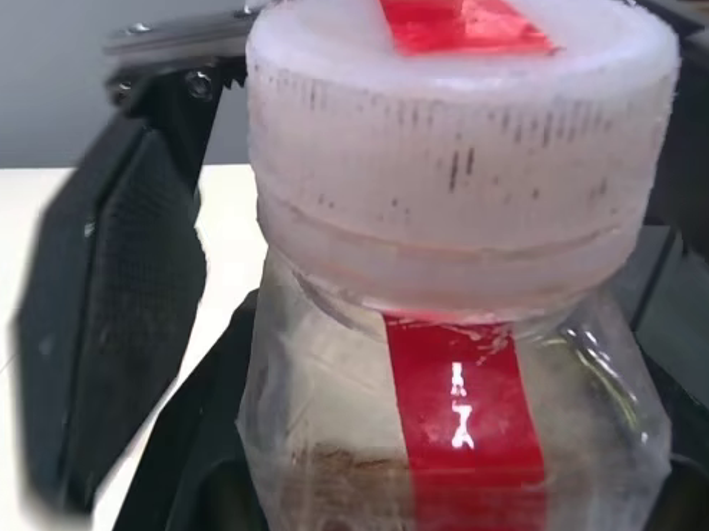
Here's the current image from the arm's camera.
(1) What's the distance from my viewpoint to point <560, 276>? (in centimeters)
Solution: around 5.8 cm
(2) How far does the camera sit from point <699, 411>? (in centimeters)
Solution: around 6.3 cm
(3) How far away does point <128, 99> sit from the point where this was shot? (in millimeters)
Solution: around 86 mm
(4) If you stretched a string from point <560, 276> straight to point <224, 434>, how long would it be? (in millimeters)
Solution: around 40 mm
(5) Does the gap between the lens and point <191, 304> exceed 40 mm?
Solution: yes
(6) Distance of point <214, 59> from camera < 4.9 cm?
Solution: no
